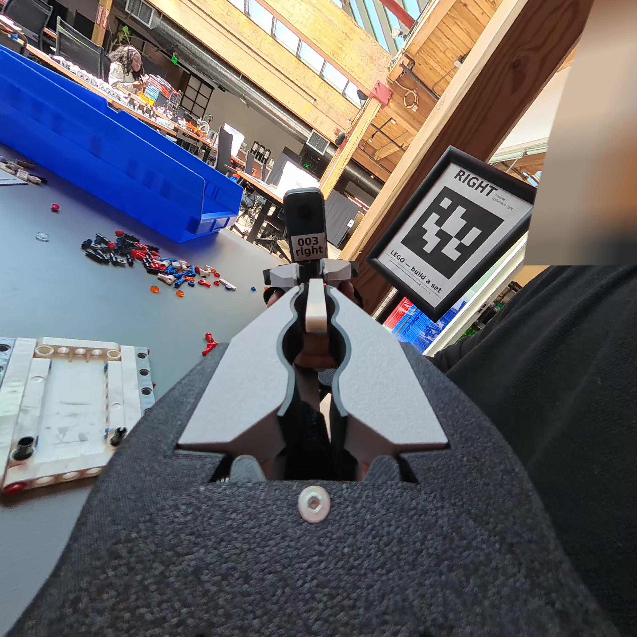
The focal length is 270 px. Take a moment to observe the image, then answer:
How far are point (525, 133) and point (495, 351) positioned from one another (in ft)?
11.75

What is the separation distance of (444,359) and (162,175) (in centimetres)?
48.0

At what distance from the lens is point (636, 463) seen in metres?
0.15

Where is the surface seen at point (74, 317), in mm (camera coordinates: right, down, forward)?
(-174, -1, 191)

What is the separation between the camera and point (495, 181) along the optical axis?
0.54 meters

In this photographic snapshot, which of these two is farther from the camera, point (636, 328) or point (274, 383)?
point (636, 328)

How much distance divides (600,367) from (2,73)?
66.2 centimetres

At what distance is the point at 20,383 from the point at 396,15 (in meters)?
5.36

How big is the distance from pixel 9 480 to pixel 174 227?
0.35 meters

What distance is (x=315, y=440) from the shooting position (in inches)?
8.34

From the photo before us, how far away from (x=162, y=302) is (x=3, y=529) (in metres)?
0.19

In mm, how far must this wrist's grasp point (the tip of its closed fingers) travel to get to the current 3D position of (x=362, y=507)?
115

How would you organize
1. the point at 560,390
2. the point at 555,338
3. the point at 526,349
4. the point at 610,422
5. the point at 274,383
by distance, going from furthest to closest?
the point at 526,349 > the point at 555,338 > the point at 560,390 > the point at 610,422 > the point at 274,383

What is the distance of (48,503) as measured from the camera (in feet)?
0.36

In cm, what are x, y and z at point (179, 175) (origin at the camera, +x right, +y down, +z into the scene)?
(-18.4, -18.9, 35.3)

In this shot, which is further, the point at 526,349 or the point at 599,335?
the point at 526,349

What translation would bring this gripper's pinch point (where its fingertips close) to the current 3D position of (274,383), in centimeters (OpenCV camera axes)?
(-1.3, 3.4, -7.3)

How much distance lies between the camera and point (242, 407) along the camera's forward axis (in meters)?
0.07

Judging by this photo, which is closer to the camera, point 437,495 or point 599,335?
point 437,495

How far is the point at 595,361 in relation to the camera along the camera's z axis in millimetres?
199

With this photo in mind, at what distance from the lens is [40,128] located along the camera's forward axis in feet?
1.10

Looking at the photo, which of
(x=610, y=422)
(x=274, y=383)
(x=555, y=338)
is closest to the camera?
(x=274, y=383)

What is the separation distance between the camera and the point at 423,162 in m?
0.71

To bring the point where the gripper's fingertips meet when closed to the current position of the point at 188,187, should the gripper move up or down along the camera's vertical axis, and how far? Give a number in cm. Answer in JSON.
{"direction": "up", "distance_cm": 16.1}

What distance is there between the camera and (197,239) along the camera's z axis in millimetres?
458

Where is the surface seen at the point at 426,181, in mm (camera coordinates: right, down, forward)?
(251, -319, 623)

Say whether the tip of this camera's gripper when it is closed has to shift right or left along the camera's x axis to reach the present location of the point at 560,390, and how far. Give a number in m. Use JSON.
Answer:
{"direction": "right", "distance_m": 0.189}
